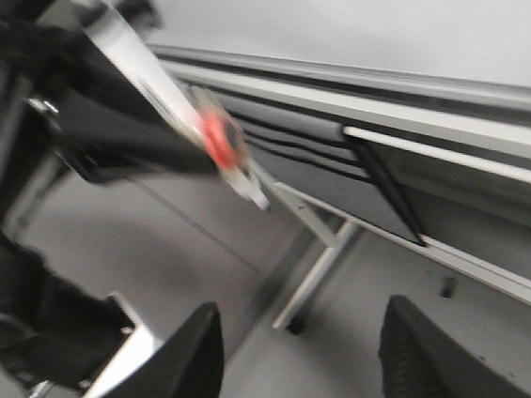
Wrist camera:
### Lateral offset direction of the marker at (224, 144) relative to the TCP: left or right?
left

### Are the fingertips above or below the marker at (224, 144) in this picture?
below

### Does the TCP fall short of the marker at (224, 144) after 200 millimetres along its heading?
no

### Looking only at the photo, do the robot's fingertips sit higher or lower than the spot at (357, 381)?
higher

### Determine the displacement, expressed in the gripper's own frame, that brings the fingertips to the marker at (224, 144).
left: 36 millimetres / up: 24 millimetres / forward: 111 millimetres

